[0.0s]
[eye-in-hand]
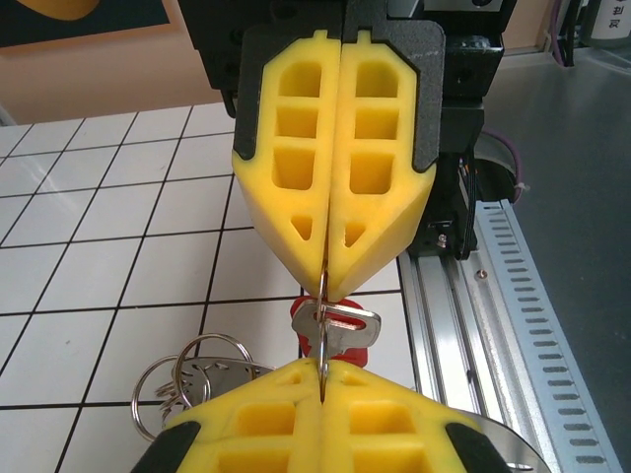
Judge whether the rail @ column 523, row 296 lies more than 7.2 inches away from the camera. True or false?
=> true
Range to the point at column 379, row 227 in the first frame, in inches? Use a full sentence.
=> The depth at the point at column 379, row 227 in the first frame is 3.6 inches.
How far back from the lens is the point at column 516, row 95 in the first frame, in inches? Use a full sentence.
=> From the lens, the point at column 516, row 95 in the first frame is about 22.1 inches away.
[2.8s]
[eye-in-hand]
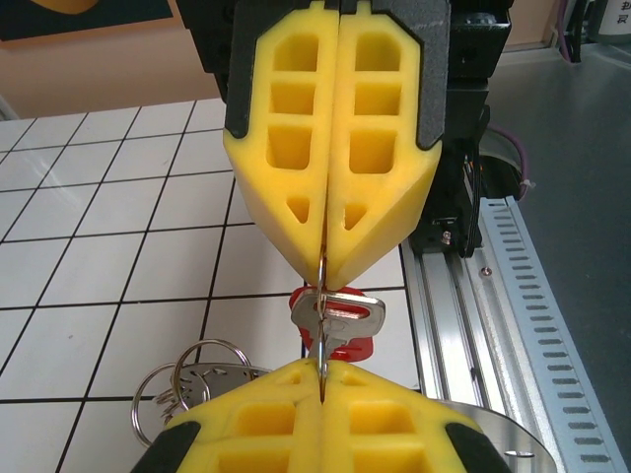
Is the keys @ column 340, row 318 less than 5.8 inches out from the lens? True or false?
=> true
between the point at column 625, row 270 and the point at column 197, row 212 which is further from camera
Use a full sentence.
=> Comparing how far the point at column 625, row 270 and the point at column 197, row 212 are from the camera, the farther is the point at column 197, row 212.
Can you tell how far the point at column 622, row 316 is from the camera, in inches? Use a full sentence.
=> Along the camera's viewing axis, the point at column 622, row 316 is 13.2 inches out.
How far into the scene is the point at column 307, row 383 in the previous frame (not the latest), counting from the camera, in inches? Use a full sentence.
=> The distance from the camera to the point at column 307, row 383 in the previous frame (not the latest) is 3.1 inches.
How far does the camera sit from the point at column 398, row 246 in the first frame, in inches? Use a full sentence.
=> From the lens, the point at column 398, row 246 in the first frame is about 4.3 inches away.
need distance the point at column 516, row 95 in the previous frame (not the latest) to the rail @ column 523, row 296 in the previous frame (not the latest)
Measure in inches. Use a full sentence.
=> distance from the point at column 516, row 95 in the previous frame (not the latest) to the rail @ column 523, row 296 in the previous frame (not the latest) is roughly 13.6 inches
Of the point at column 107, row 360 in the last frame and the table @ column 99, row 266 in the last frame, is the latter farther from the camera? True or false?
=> true
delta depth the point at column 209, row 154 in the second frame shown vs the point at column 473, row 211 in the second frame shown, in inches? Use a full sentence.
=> The additional distance from the camera to the point at column 209, row 154 in the second frame shown, beyond the point at column 473, row 211 in the second frame shown, is 6.5 inches.
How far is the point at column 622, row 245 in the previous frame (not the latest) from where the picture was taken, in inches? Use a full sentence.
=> As far as I can tell, the point at column 622, row 245 in the previous frame (not the latest) is 15.1 inches from the camera.
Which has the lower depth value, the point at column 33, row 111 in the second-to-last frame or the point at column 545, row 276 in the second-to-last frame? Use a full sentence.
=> Comparing the point at column 33, row 111 in the second-to-last frame with the point at column 545, row 276 in the second-to-last frame, the nearer to the camera is the point at column 545, row 276 in the second-to-last frame.
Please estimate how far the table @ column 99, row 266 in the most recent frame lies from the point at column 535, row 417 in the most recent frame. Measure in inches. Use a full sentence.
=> In the real scene, the table @ column 99, row 266 in the most recent frame and the point at column 535, row 417 in the most recent frame are separated by 18.0 inches, point to point.
